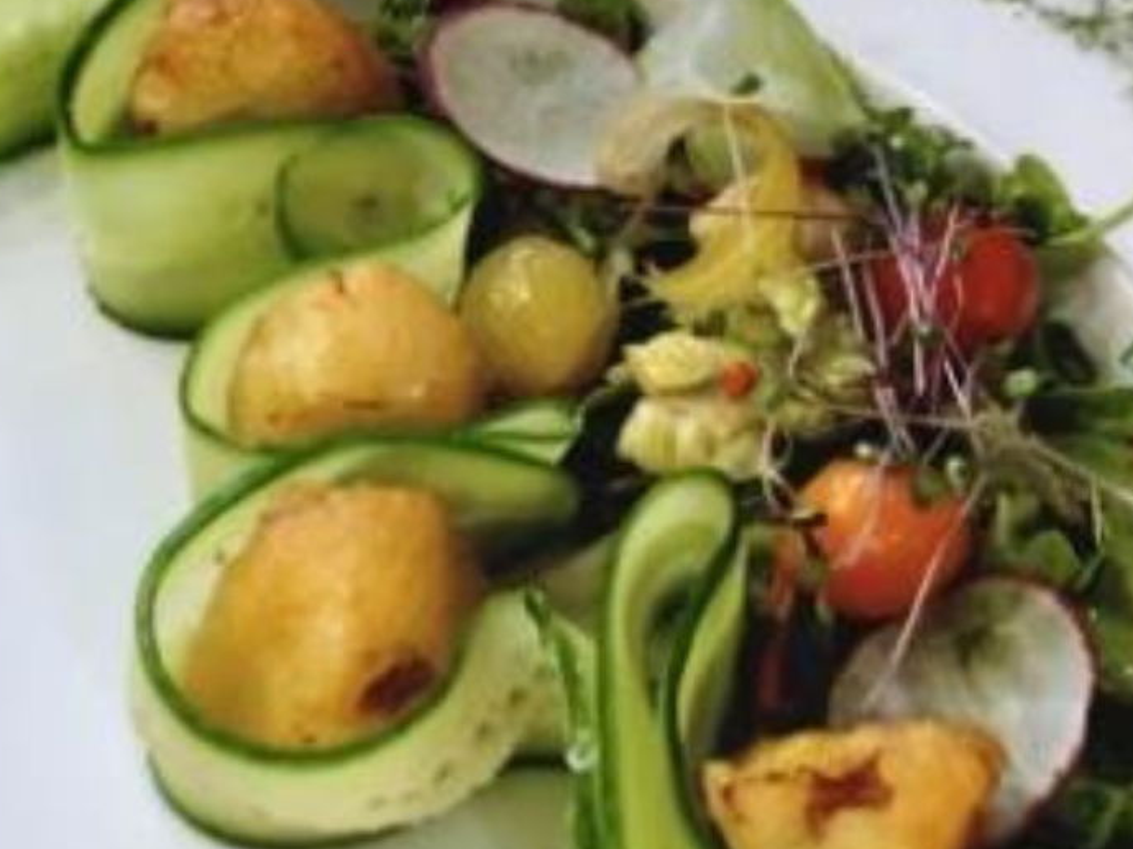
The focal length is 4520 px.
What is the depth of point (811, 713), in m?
0.631
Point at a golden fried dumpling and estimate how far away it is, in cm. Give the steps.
Location: (334, 618)
Edge pixels: (209, 721), (450, 518)
Apparent size = √((450 - 209)² + (721 - 518)²) = 315 px
Actual size ≈ 4.3 cm
Distance = focal length · actual size / apparent size = 4520 · 4.3 / 315 = 61.7 cm
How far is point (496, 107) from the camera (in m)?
0.705
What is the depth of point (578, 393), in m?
0.674
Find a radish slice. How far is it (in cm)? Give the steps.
Location: (984, 685)
Edge pixels: (871, 636), (1084, 731)
Apparent size = √((1084 - 871)² + (731 - 636)²) = 233 px
Actual size ≈ 3.2 cm
Distance = focal length · actual size / apparent size = 4520 · 3.2 / 233 = 62.1 cm
